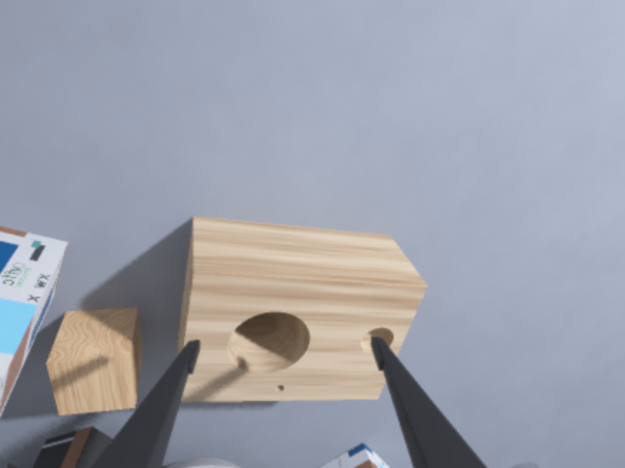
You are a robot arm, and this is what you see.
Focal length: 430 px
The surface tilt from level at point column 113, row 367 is 0 degrees.
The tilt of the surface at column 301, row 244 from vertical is 0 degrees.
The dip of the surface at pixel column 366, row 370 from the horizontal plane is 0 degrees.
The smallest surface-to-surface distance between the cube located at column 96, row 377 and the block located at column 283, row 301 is 0.9 in.
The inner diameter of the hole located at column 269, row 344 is 1.7 in.
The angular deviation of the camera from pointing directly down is 34 degrees.
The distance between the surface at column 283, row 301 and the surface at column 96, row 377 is 4.3 in.
